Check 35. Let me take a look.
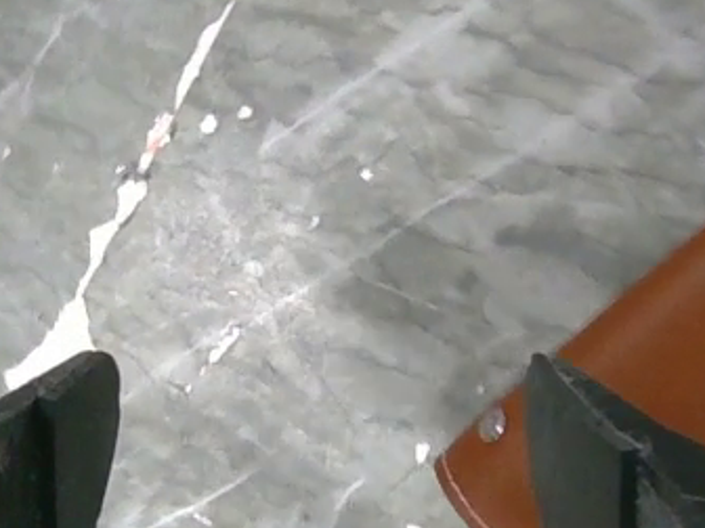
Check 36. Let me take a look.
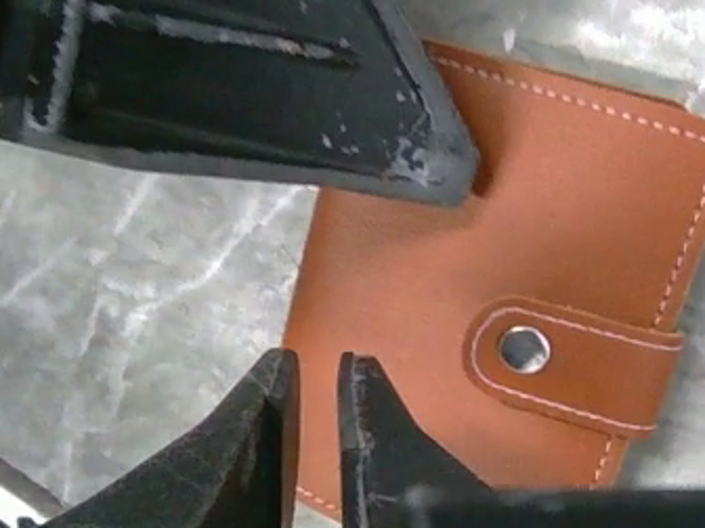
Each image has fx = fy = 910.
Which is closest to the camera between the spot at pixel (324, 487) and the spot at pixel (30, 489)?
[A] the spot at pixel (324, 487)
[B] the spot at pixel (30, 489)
A
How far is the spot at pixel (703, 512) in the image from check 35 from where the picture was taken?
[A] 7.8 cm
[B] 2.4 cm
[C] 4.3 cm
A
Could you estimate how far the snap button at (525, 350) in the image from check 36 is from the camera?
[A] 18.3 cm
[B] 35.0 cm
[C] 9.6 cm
A
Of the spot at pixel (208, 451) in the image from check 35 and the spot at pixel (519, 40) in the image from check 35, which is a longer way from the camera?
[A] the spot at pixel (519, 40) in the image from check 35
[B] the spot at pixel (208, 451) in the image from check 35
B
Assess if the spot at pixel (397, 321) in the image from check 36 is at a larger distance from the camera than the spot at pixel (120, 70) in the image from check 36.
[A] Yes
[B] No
A
